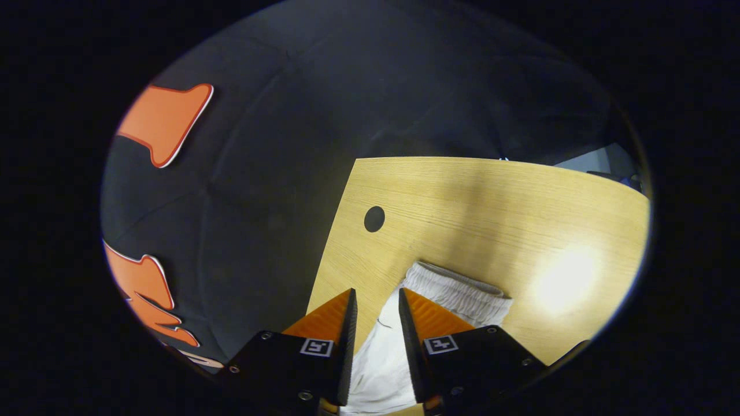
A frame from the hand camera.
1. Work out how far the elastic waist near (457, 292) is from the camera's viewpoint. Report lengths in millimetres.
188 mm
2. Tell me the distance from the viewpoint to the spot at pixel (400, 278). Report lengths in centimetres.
26.8 cm
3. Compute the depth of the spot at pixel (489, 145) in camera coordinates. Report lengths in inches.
16.5 in
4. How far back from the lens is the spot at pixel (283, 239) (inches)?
13.0 in
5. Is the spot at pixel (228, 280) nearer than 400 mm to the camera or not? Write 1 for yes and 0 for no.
1
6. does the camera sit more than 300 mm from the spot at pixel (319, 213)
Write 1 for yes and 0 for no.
1
